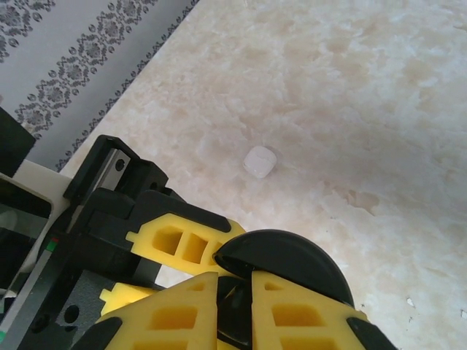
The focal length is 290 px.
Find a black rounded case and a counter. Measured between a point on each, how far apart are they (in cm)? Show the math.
Black rounded case: pixel (292, 259), depth ~ 9.0 cm
Counter: pixel (365, 87), depth ~ 44.2 cm
Gap across the image ~ 24.9 cm
Depth gap = 44.2 - 9.0 = 35.2 cm
Total distance = sqrt(gap across the image**2 + depth gap**2) = sqrt(24.9**2 + 35.2**2) = 43.1 cm
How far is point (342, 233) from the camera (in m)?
0.376
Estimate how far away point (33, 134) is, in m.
0.578
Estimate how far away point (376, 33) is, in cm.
47.2
